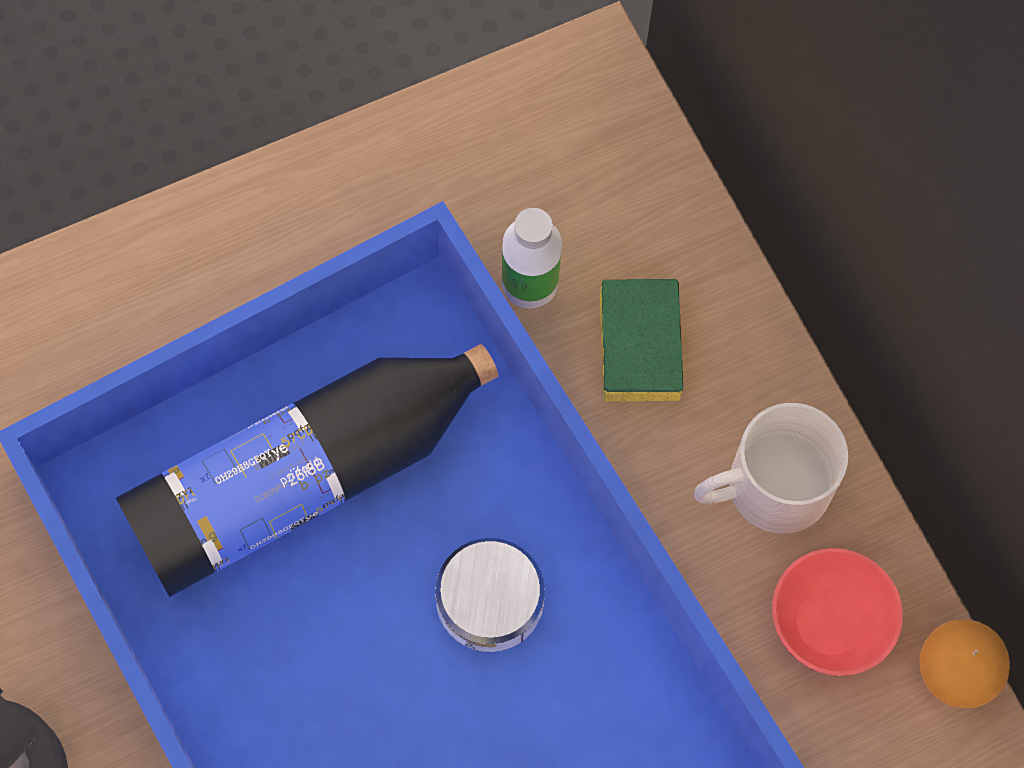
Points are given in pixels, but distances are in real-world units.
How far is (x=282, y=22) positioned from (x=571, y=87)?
3.041ft

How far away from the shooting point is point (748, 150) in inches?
70.37

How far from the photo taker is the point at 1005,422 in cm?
150.1

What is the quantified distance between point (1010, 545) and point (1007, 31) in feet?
1.621

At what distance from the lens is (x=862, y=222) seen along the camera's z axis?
1604 mm

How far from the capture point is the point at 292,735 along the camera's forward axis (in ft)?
5.143

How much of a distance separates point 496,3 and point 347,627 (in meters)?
1.241

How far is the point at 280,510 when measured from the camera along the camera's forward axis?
5.117 ft

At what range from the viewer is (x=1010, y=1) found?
1228mm

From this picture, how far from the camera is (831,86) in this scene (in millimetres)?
1548

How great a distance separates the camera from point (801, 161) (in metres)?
1.675

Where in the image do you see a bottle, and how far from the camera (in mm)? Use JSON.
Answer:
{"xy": [531, 259], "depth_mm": 1623}

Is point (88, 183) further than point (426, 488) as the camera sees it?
Yes

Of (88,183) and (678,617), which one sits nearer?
(678,617)

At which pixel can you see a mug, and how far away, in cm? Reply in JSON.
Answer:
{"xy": [783, 469], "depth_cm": 165.1}

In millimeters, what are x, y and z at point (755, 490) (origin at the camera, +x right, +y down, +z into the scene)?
(189, 83, 1574)

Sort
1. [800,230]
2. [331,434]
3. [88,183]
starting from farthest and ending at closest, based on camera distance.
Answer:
[88,183] → [800,230] → [331,434]

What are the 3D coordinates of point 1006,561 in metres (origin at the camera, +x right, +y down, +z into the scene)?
(0.393, 0.141, 1.614)

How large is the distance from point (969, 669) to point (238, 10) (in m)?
1.466
